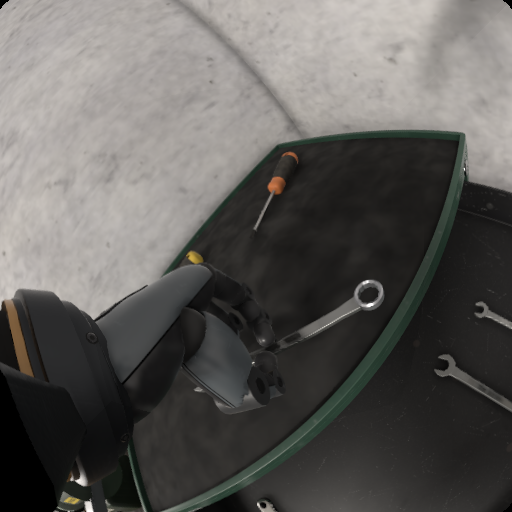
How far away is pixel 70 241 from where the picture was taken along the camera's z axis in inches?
14.11

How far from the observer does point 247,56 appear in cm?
38.8

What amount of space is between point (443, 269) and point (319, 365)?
0.219m

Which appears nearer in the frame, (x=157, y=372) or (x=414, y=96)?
(x=157, y=372)

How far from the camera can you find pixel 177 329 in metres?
0.072

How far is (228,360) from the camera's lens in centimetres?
8.2

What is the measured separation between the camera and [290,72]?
1.228 ft

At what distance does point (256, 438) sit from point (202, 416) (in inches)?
3.14

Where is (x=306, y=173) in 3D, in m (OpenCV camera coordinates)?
(0.090, -0.148, 0.358)

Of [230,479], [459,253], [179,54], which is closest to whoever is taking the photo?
[230,479]

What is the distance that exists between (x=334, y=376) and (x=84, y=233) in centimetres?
52.4

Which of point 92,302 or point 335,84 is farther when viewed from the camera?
point 92,302

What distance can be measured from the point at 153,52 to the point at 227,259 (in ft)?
1.724

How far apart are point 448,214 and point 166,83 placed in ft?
1.860

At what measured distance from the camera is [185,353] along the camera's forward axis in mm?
75

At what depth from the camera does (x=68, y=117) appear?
0.875ft

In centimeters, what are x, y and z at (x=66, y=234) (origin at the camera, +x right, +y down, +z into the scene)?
(-42.7, -4.8, 34.9)

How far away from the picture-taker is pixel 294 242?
27.2 centimetres

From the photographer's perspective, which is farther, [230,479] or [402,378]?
[402,378]

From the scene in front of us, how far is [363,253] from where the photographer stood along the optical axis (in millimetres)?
196

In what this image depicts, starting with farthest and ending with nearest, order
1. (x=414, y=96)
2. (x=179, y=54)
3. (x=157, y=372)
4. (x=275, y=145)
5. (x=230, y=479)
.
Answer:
(x=275, y=145)
(x=179, y=54)
(x=414, y=96)
(x=230, y=479)
(x=157, y=372)

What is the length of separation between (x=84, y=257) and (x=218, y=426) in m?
0.452

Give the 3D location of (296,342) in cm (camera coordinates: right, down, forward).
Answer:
(2.9, 6.3, 14.5)
